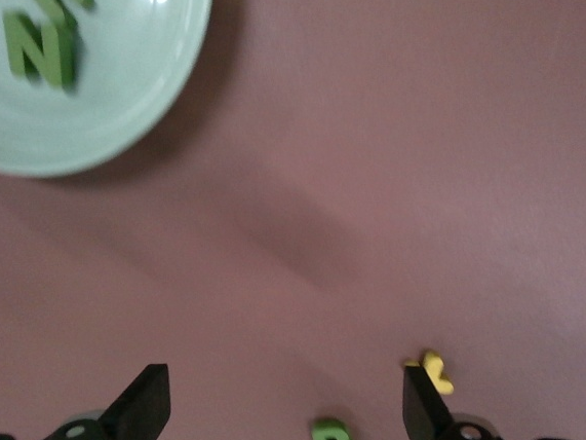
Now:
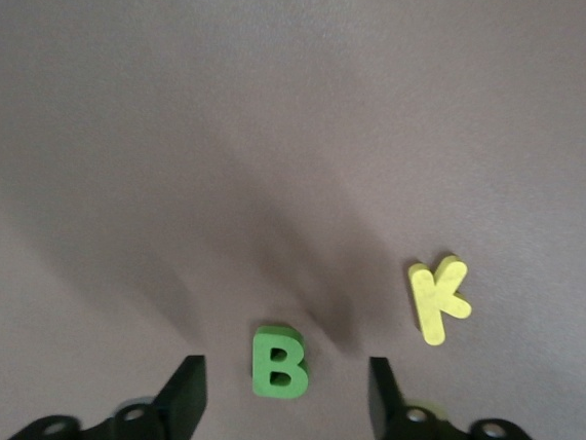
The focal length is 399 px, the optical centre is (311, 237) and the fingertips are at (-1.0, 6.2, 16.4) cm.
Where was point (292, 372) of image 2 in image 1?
out of view
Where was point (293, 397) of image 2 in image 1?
out of view
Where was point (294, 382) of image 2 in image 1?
out of view
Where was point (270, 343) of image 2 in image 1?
[324, 435]
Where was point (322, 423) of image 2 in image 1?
out of view
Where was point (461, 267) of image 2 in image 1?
[439, 363]
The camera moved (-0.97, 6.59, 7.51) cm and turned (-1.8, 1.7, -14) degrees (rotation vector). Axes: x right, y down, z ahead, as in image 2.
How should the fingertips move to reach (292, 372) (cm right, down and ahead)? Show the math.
Same point in image 1: out of view, so can't triangulate
Depth ≈ 17.3 cm
Right of the camera = (x − centre x) × depth / focal length = (292 − 311) × 17.3 / 399 = -0.8 cm
Down from the camera = (y − centre y) × depth / focal length = (372 − 237) × 17.3 / 399 = 5.9 cm
From the fingertips = (right, down, depth) − fingertips = (-0.8, 5.9, 17.3) − (-1.0, 6.2, 16.4) = (0.2, -0.3, 0.9) cm
Between the fingers? maybe
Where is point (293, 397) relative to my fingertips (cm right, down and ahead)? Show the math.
Same point in image 1: out of view, so can't triangulate
Depth ≈ 17.6 cm
Right of the camera = (x − centre x) × depth / focal length = (293 − 311) × 17.6 / 399 = -0.8 cm
Down from the camera = (y − centre y) × depth / focal length = (397 − 237) × 17.6 / 399 = 7.1 cm
From the fingertips = (right, down, depth) − fingertips = (-0.8, 7.1, 17.6) − (-1.0, 6.2, 16.4) = (0.2, 0.9, 1.2) cm
Between the fingers? maybe
